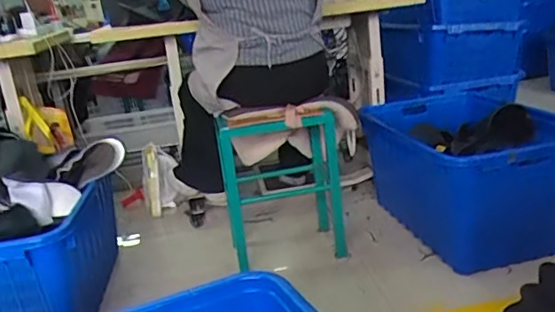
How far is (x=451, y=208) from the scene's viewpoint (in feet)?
5.324

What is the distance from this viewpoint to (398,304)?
1516 mm

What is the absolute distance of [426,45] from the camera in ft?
7.599

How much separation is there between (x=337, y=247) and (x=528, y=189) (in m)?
0.628

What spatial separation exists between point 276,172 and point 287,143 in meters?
0.145

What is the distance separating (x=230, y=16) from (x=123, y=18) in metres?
0.719

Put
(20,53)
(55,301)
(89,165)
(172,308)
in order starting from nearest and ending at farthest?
(172,308)
(55,301)
(89,165)
(20,53)

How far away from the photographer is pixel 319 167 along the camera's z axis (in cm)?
194.3

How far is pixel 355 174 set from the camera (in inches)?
91.64

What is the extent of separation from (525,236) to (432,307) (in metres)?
0.351

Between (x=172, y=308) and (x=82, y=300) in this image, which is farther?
(x=82, y=300)

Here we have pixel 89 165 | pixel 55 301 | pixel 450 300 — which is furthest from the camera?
pixel 89 165

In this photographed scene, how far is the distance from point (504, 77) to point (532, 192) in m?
1.105

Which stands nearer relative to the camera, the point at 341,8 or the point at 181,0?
the point at 181,0

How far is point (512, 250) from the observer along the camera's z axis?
1552 mm

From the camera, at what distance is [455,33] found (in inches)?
91.97

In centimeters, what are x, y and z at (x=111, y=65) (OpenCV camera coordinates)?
(-79.6, -43.5, 252.6)

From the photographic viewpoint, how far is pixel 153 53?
8.156 feet

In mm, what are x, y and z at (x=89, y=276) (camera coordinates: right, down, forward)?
(-524, 338, 1473)

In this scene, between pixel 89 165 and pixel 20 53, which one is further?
pixel 20 53

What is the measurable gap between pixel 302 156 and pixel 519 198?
0.712 m

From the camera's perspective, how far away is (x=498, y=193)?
1481mm

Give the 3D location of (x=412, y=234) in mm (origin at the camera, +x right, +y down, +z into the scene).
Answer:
(465, 270, 1812)
